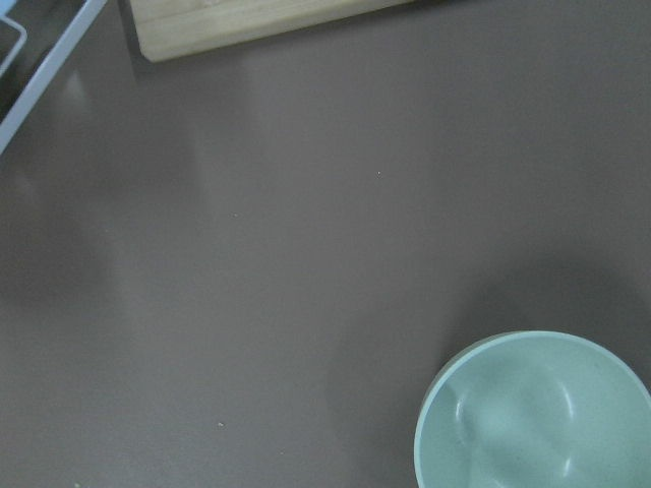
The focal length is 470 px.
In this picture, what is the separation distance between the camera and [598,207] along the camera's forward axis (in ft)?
1.009

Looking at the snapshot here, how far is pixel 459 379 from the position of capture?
0.312m

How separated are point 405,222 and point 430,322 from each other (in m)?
0.069

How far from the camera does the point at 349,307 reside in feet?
1.034

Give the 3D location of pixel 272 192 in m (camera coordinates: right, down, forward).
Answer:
(-0.036, -0.036, 0.315)

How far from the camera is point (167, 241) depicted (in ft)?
1.044

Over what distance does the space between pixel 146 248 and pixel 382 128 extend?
0.580ft

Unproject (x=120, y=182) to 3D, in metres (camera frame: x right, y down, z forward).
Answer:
(-0.138, -0.043, 0.318)

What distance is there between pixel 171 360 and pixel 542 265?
25.5cm

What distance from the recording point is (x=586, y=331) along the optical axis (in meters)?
0.312

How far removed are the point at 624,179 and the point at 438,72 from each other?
0.456ft

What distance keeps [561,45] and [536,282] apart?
0.508ft

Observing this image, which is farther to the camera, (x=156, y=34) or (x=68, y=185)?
(x=68, y=185)

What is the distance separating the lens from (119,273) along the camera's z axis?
1.049 ft

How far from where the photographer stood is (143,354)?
32.1 centimetres

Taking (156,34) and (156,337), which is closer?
(156,34)

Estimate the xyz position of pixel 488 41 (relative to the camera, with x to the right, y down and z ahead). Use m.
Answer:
(0.106, -0.134, 0.307)

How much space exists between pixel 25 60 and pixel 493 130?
0.314 meters

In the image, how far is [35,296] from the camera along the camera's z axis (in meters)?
0.322

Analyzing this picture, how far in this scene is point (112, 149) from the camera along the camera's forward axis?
1.042 ft
